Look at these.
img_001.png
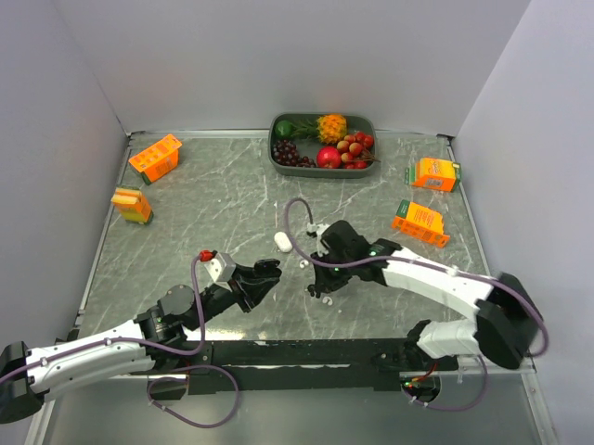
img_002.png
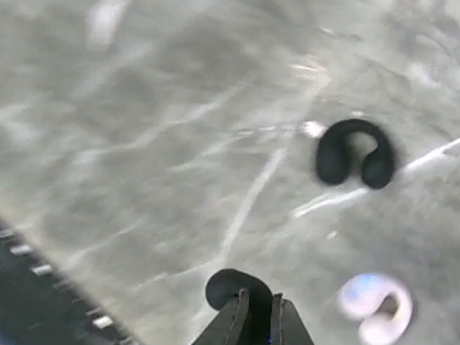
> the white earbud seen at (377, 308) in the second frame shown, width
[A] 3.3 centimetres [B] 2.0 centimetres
B
